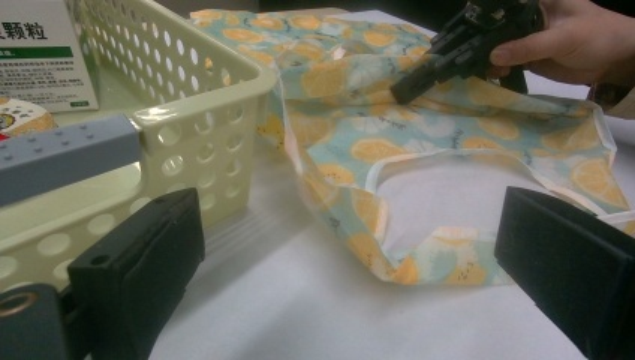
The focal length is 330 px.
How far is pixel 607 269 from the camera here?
0.201ft

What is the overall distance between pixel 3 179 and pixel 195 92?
0.402 ft

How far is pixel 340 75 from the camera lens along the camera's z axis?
0.289m

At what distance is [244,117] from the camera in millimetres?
146

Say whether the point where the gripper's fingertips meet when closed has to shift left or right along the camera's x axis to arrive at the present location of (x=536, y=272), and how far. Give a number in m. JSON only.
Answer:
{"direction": "right", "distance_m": 0.044}

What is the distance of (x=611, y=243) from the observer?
6.2 centimetres

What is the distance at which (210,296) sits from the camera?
15.1cm

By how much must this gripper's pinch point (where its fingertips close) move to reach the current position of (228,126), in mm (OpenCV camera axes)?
(-48, -31, 27)

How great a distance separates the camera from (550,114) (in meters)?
0.317

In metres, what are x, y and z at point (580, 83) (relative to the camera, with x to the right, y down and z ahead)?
(0.252, -0.093, 0.309)

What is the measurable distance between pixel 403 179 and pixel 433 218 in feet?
0.120

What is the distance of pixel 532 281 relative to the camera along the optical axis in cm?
8.1

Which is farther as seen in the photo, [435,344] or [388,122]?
[388,122]

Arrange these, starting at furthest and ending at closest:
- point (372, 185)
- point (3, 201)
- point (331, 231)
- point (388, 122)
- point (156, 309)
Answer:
point (388, 122)
point (372, 185)
point (331, 231)
point (3, 201)
point (156, 309)

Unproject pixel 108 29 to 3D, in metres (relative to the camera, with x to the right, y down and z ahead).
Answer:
(-0.163, -0.118, 0.251)

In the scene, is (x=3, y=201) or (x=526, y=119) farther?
(x=526, y=119)

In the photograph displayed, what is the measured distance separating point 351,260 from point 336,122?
0.135 metres

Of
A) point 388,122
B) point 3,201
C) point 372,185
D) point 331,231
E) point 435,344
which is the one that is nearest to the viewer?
point 3,201

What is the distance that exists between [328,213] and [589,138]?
26.5cm

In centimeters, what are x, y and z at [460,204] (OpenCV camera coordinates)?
(9.9, 1.7, 22.6)

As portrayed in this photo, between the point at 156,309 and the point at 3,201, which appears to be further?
the point at 3,201

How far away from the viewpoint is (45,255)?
0.113 m

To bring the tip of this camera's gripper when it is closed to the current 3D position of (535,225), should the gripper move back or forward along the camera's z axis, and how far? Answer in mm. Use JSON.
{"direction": "back", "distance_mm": 35}

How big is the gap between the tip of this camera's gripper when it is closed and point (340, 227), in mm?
62

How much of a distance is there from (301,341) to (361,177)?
0.385 feet

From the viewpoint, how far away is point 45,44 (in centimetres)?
20.1

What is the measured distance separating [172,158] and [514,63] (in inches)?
11.05
